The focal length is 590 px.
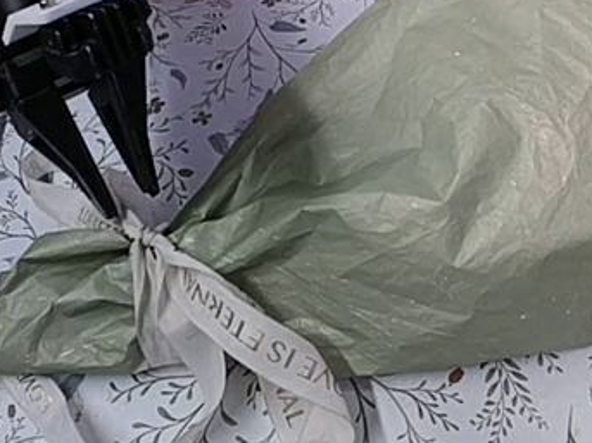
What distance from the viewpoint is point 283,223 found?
0.858 feet

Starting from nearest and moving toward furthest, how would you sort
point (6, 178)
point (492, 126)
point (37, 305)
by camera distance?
point (492, 126), point (37, 305), point (6, 178)

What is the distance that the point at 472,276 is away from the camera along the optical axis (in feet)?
0.771

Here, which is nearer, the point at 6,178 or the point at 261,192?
the point at 261,192

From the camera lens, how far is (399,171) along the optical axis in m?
0.252

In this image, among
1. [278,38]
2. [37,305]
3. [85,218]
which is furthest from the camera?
[278,38]

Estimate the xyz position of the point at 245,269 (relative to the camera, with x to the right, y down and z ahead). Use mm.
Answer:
(-24, 23, 277)

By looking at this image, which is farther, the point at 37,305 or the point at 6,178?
the point at 6,178

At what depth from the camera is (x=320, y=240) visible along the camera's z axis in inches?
10.26

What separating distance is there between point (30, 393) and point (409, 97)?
0.813 ft

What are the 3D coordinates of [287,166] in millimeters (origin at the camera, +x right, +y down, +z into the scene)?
(-4, -29, 308)

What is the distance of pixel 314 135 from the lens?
11.92 inches

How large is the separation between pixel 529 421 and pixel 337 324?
10.8 centimetres

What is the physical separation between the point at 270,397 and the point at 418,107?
0.153 meters

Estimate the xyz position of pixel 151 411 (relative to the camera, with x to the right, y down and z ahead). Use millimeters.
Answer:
(-73, 98, 286)

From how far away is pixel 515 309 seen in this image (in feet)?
0.801

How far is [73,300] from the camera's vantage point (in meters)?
0.287

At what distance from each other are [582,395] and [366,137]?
170mm

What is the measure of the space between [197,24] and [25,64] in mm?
274

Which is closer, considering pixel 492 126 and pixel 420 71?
pixel 492 126

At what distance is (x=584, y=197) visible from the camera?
0.720 ft

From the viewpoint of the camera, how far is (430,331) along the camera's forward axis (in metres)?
0.253

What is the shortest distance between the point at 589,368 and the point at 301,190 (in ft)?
0.576
